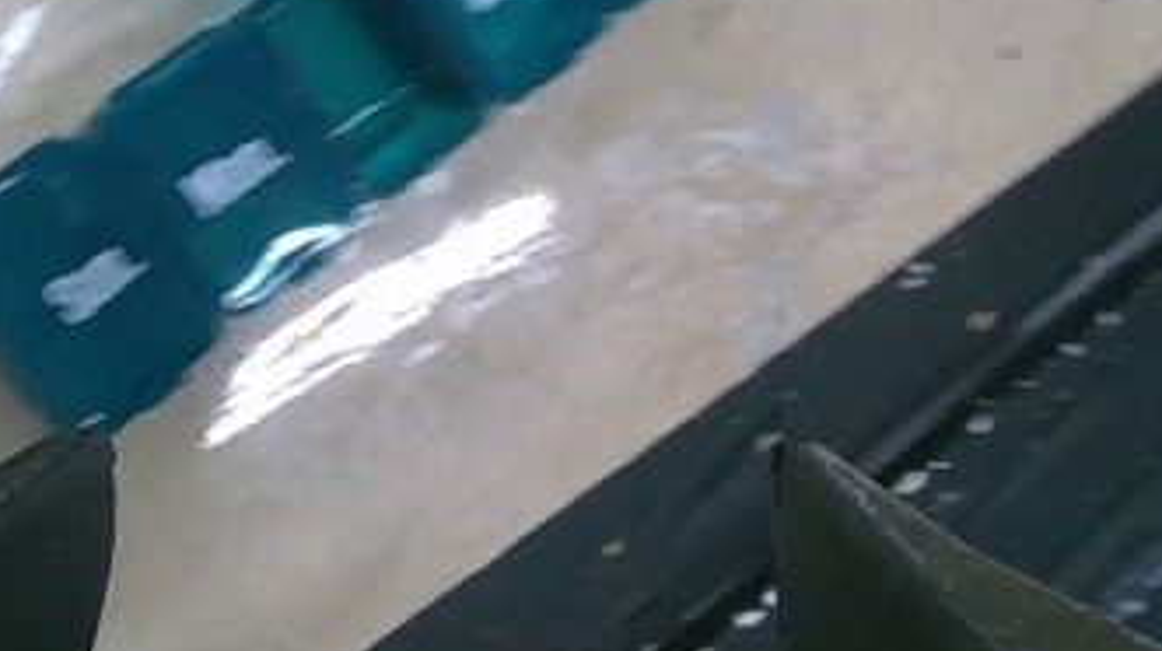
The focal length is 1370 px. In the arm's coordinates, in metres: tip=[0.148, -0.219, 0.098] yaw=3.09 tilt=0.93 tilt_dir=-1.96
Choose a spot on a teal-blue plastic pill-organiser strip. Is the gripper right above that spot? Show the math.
Teal-blue plastic pill-organiser strip: pixel (229, 166)
Going straight down, the gripper lands at: (234, 387)
Gap right in the picture ≈ -0.007 m
Gap up in the picture ≈ 0.036 m
Picture right, in the arm's axes = (cos(yaw), sin(yaw)) = (cos(3.09), sin(3.09)) = (-0.999, 0.052)
Picture up, in the arm's axes = (-sin(yaw), cos(yaw)) = (-0.052, -0.999)
Move = gap right * picture right + gap up * picture up = -0.007 * (-0.999, 0.052) + 0.036 * (-0.052, -0.999) = (0.005, -0.036) m
Goal = tip + move = (0.148, -0.219) + (0.005, -0.036) = (0.153, -0.255) m
Distance to move = sqrt(0.005^2 + (-0.036)^2) = 0.036 m
Lined up (within 0.02 m)? 0.036 >= 0.02, so no
